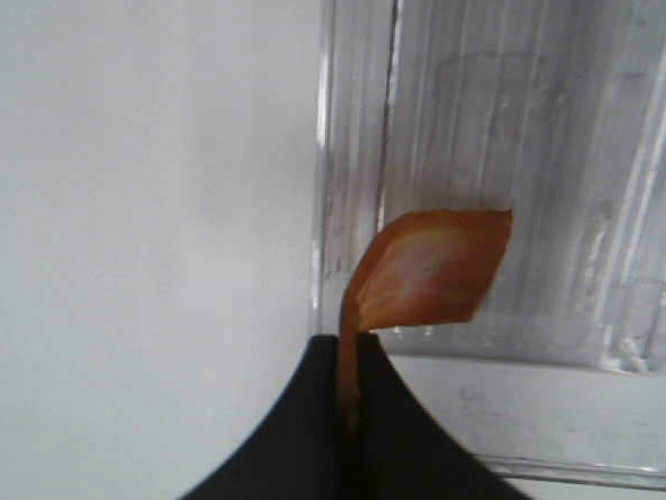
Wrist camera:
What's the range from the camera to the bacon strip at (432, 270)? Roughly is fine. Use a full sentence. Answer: In camera coordinates, the bacon strip at (432, 270) has a depth of 0.18 metres.
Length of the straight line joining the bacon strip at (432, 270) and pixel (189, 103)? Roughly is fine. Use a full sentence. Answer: The distance separating the bacon strip at (432, 270) and pixel (189, 103) is roughly 0.10 metres.
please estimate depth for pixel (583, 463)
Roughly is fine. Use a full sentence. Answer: The z-distance from the camera to pixel (583, 463) is 0.17 metres.
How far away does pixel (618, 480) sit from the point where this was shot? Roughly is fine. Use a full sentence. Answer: The depth of pixel (618, 480) is 0.17 metres.
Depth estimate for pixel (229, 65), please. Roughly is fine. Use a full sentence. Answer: The camera is separated from pixel (229, 65) by 0.18 metres.
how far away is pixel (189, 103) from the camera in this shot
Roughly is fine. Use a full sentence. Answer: Pixel (189, 103) appears at a camera distance of 0.18 metres.
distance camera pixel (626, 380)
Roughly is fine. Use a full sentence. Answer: Pixel (626, 380) has a depth from the camera of 0.21 metres.
